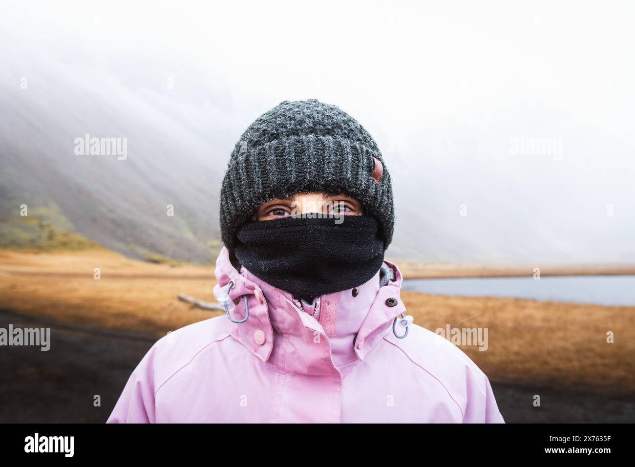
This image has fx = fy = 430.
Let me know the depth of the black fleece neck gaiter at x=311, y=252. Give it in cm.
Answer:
46.8 centimetres or so.
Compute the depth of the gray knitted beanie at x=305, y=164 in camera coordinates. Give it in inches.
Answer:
I'd estimate 18.4 inches.
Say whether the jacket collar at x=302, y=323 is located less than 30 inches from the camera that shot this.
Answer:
yes
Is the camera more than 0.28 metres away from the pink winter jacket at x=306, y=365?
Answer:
yes
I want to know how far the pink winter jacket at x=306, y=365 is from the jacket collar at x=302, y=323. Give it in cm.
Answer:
About 4.2 centimetres, straight-line.
